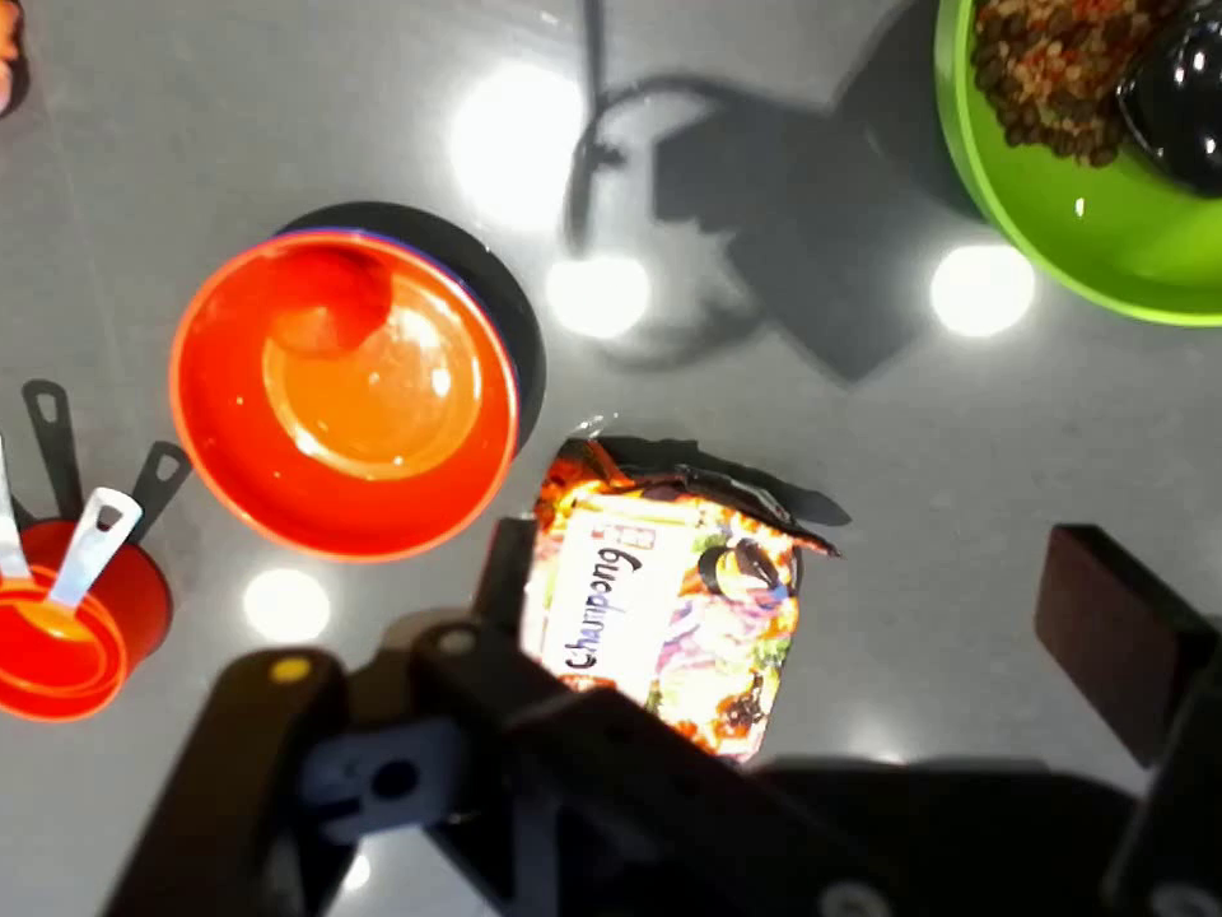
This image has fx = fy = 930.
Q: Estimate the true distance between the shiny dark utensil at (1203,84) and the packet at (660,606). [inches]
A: approx 11.2 in
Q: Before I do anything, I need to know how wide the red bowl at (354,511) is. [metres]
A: Somewhere near 0.136 m.
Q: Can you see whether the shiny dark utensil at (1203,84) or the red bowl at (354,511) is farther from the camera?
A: The red bowl is further away.
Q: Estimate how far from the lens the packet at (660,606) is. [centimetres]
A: Estimated at 41.4 cm.
